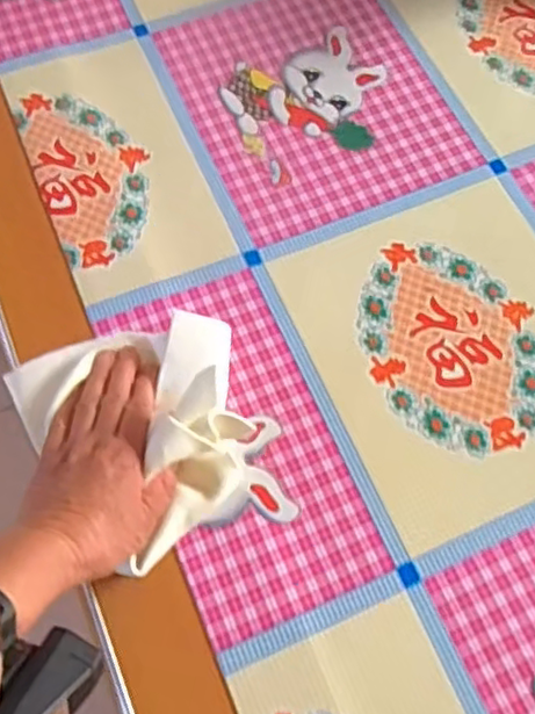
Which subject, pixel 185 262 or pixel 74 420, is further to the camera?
pixel 185 262

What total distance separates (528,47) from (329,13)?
196 mm

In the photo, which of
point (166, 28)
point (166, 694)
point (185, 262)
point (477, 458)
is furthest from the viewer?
point (166, 28)

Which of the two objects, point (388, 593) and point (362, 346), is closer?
point (388, 593)

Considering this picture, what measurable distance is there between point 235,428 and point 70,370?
5.21 inches

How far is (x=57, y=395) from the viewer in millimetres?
532

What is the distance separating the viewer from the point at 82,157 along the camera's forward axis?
62.9cm

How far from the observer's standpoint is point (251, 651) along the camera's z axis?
481 millimetres

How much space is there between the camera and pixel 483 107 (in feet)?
2.214

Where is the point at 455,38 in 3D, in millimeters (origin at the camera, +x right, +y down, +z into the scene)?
(181, -307, 705)

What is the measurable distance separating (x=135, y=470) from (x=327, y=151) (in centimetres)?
33.3

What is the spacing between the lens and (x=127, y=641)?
0.481 meters

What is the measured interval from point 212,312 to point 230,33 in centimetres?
30.2

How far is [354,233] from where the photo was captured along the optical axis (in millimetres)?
612

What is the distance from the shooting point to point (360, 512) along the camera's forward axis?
520 mm

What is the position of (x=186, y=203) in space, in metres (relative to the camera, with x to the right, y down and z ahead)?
(-0.068, -0.129, 0.617)

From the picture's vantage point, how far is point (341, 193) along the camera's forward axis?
62.8cm

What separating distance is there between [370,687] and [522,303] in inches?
12.26

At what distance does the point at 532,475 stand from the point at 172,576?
10.41 inches

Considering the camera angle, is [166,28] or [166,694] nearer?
[166,694]

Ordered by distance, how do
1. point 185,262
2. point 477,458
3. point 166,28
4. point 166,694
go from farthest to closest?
point 166,28, point 185,262, point 477,458, point 166,694

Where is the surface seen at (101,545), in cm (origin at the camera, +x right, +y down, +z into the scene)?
(-10.0, 11.3, 44.6)

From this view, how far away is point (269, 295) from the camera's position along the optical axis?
58.6cm
